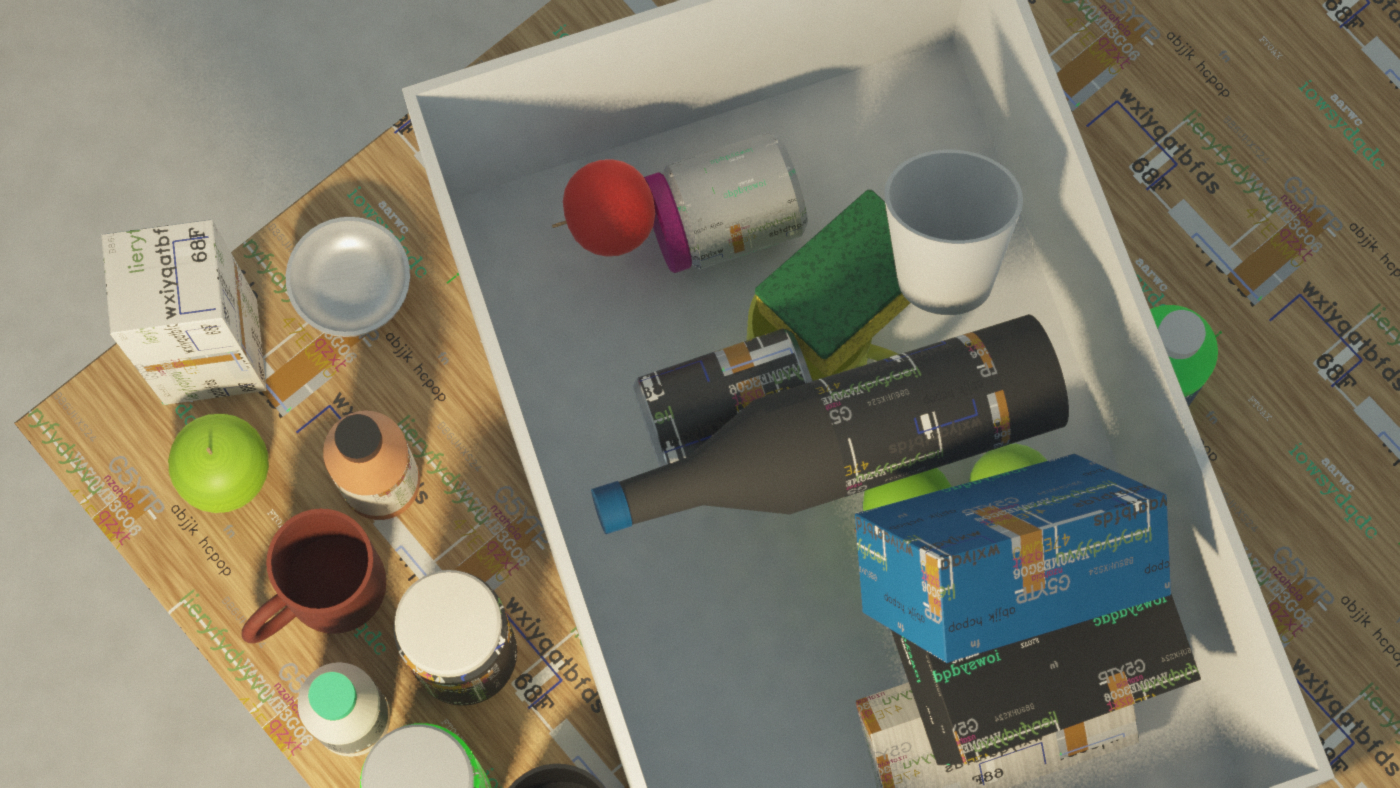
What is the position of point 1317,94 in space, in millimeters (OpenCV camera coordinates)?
(447, -217, 2003)

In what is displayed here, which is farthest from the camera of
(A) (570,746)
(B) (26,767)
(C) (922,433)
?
(B) (26,767)

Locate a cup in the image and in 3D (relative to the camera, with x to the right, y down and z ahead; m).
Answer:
(950,212), at (0.163, -0.118, 1.807)

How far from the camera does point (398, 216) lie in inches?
77.98

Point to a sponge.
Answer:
[837,286]

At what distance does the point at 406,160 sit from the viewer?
199.1 cm

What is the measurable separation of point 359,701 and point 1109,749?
0.501 meters

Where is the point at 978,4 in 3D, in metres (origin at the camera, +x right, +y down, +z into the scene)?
(0.191, -0.266, 1.894)

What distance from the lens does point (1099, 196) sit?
5.751 feet

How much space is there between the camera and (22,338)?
2.802m

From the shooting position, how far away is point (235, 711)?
8.883ft

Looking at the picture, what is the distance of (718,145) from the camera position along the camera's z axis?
1991mm

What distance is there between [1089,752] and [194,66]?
1411 mm

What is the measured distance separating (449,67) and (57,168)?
41.6 centimetres

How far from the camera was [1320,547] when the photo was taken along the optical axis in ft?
6.301

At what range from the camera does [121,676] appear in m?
2.716

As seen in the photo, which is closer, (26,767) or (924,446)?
(924,446)

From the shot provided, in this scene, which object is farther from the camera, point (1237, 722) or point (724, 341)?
point (724, 341)

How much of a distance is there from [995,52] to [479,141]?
35.7cm
